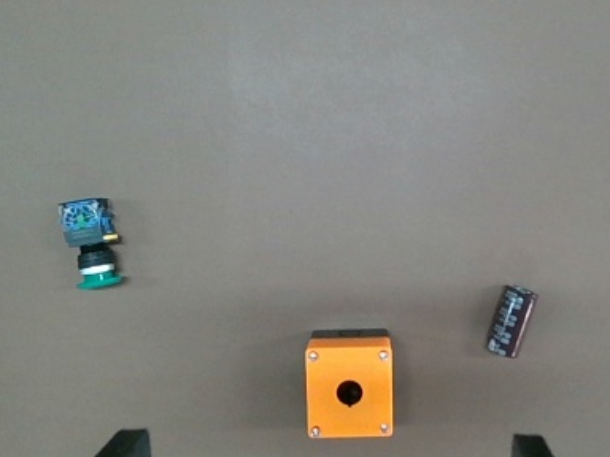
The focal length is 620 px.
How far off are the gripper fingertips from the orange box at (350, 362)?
The straight-line distance between the gripper tips and the orange box at (350, 362) is 35.5 centimeters.
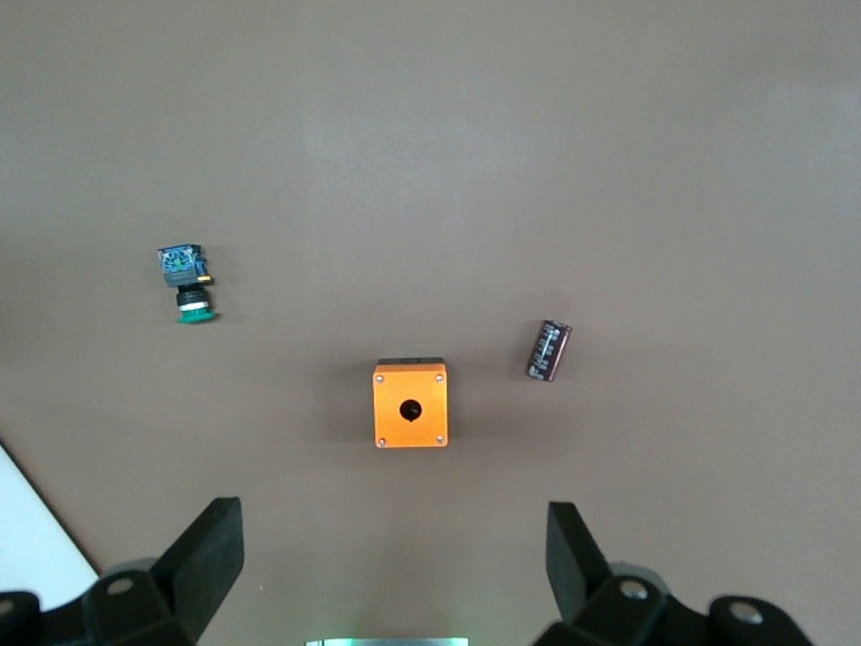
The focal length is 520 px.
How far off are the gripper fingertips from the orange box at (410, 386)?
The straight-line distance between the gripper tips and the orange box at (410, 386) is 34.9 centimeters.
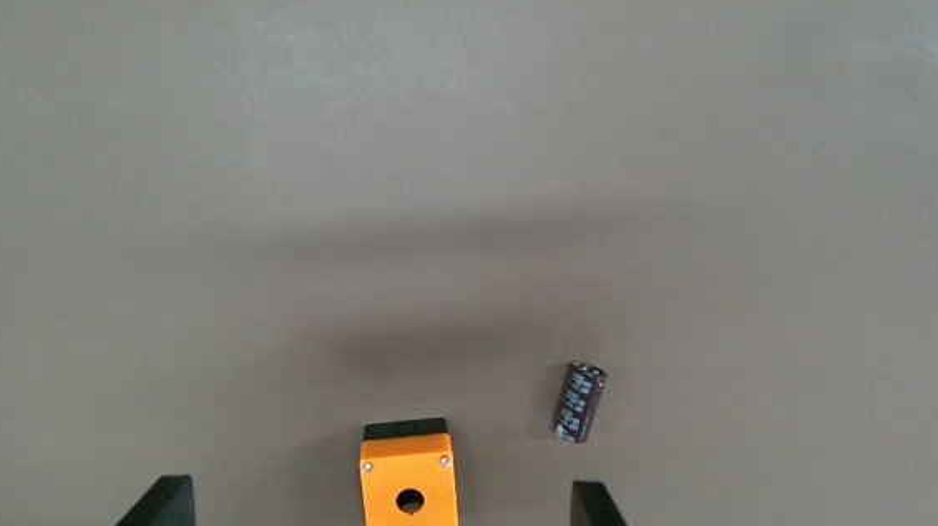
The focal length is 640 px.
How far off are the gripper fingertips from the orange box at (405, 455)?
The straight-line distance between the gripper tips and the orange box at (405, 455) is 34.4 centimeters.
